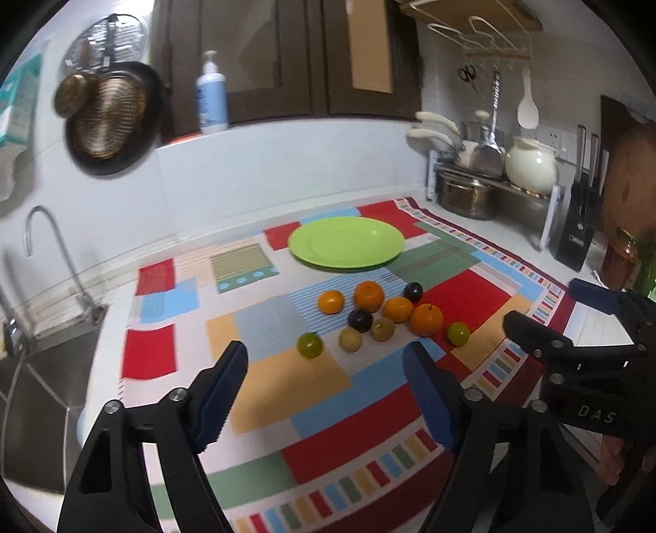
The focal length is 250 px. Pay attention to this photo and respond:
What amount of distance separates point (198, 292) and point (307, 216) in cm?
30.8

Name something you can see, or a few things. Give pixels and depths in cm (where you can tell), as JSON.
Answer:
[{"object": "empty green plate", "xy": [345, 242], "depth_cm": 49.6}, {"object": "patchwork cloth", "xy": [287, 394], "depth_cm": 23.4}, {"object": "knife block", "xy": [580, 230]}]

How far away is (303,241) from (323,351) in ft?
0.861

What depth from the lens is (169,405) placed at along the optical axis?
62 millimetres

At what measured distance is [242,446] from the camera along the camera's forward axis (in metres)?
0.183

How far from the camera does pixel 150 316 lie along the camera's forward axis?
330 mm

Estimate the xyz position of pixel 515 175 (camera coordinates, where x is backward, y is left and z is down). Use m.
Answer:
(-0.448, -0.467, -0.253)

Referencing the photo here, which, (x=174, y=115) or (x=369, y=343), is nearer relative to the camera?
(x=369, y=343)

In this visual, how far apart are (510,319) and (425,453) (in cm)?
14.0

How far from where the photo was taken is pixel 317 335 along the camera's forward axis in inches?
10.86

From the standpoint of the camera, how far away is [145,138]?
1.048 feet

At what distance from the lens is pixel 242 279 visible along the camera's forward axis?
0.415m

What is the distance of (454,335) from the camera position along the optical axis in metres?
0.260

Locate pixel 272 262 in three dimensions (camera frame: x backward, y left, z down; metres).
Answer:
(-0.453, 0.095, -0.029)

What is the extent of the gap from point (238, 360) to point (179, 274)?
1.391 ft

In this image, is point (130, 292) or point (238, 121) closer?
point (130, 292)

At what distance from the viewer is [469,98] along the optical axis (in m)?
0.540

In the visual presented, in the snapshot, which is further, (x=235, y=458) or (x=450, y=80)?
(x=450, y=80)
